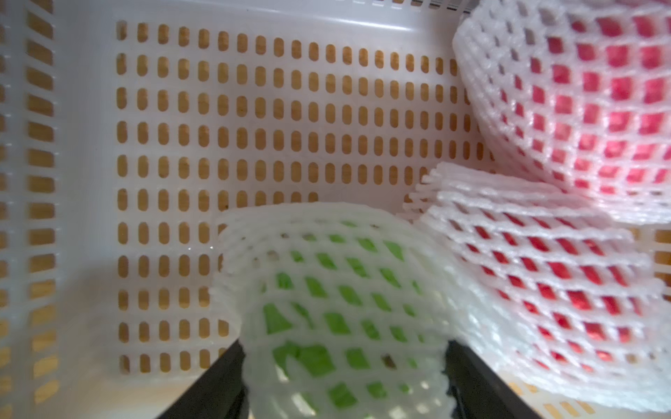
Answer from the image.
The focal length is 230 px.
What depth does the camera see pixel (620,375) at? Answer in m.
0.084m.

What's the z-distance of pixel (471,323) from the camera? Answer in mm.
79mm.

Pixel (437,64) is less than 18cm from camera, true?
Yes.

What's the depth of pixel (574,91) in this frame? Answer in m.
0.086m.

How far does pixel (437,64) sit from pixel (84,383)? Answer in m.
0.241m.

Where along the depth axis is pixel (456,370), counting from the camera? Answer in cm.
7.7cm.

